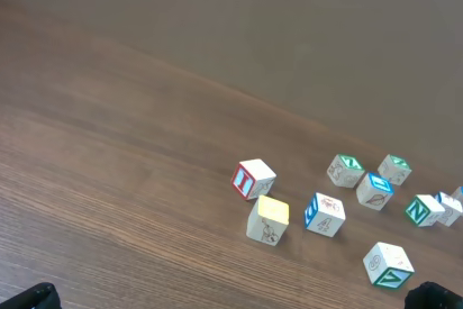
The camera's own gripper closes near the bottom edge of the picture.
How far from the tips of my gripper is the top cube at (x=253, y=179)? That's about 273 millimeters.
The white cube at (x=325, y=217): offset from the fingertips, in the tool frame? Move the gripper 84 millimeters right, 129 millimeters down and 240 millimeters forward.
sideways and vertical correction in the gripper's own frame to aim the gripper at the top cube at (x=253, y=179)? Aligning the claw with the top cube at (x=253, y=179) in the gripper's own frame takes 12 millimeters right and 94 millimeters down.
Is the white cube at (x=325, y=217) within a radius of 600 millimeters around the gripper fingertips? Yes.
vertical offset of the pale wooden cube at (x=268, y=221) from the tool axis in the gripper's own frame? The gripper should go 109 millimeters down.
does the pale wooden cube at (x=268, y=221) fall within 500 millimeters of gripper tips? Yes.
